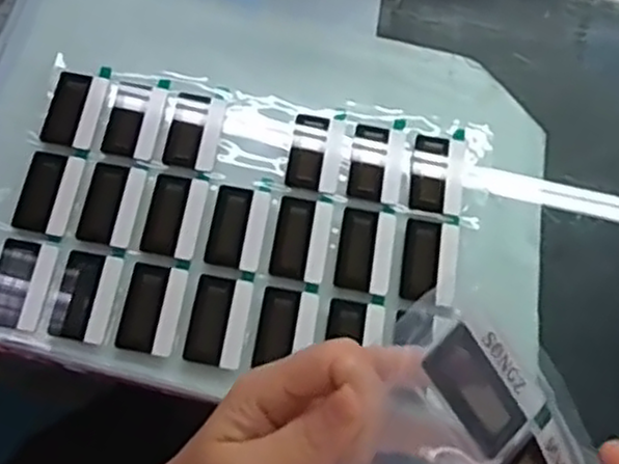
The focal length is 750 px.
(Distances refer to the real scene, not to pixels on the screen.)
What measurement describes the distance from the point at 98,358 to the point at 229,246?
0.104 m

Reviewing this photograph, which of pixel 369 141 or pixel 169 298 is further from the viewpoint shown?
pixel 369 141

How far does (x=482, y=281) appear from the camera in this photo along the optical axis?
1.580 feet

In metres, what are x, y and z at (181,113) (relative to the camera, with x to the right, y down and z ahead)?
(-0.086, -0.079, 0.496)

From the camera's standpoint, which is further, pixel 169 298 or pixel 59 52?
pixel 59 52

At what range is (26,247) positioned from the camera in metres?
0.457

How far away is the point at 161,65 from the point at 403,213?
0.660 feet

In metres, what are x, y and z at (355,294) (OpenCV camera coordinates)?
(0.028, 0.038, 0.468)

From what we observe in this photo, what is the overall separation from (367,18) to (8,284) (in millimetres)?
309

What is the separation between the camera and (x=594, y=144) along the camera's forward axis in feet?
1.697

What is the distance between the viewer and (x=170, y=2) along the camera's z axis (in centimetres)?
54.4

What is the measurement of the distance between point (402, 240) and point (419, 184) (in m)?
0.041

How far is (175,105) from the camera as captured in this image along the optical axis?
19.61 inches

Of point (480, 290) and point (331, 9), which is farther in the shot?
point (331, 9)

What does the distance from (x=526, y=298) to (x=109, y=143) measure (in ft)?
0.933

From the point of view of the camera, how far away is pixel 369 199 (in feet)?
1.609

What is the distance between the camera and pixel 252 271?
0.467 metres

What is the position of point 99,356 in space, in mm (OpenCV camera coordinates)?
(-125, 74, 443)

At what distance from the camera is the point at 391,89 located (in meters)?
0.525

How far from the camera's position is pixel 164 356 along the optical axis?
0.448m

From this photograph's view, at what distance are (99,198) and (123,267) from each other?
4.9cm
